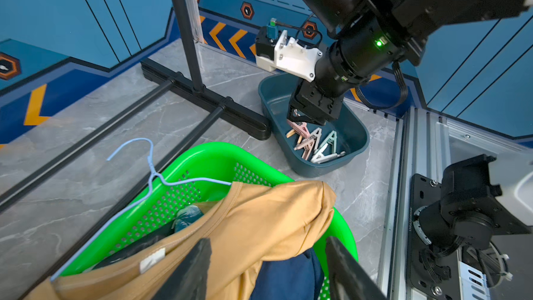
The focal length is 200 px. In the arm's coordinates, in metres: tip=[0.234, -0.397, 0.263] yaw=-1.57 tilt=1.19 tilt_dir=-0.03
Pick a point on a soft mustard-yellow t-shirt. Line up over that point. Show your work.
Soft mustard-yellow t-shirt: pixel (269, 213)
Where the gripper would land: (259, 289)
Error right in the image ≈ 0.009 m
Error up in the image ≈ 0.065 m
Image right, in the arm's axes = (cos(yaw), sin(yaw)) = (cos(-1.57), sin(-1.57)) = (0.001, -1.000)
Image up, in the arm's axes = (-sin(yaw), cos(yaw)) = (1.000, 0.001)
Move = error right × image right + error up × image up = 0.009 × (0.001, -1.000) + 0.065 × (1.000, 0.001) = (0.065, -0.009) m
New position = tip + move = (0.234, -0.397) + (0.065, -0.009) = (0.299, -0.406) m
Length of the move = √(0.065² + (-0.009)²) = 0.066 m
Already lined up (within 0.02 m)? 0.066 ≥ 0.02, so no
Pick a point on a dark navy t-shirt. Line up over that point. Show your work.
Dark navy t-shirt: pixel (283, 281)
Where the gripper would land: (259, 289)
Error right in the image ≈ 0.027 m
Error up in the image ≈ 0.006 m
Image right, in the arm's axes = (cos(yaw), sin(yaw)) = (cos(-1.57), sin(-1.57)) = (0.001, -1.000)
Image up, in the arm's axes = (-sin(yaw), cos(yaw)) = (1.000, 0.001)
Move = error right × image right + error up × image up = 0.027 × (0.001, -1.000) + 0.006 × (1.000, 0.001) = (0.006, -0.027) m
New position = tip + move = (0.234, -0.397) + (0.006, -0.027) = (0.240, -0.424) m
Length of the move = √(0.006² + (-0.027)²) = 0.028 m
Already lined up (within 0.02 m)? 0.028 ≥ 0.02, so no
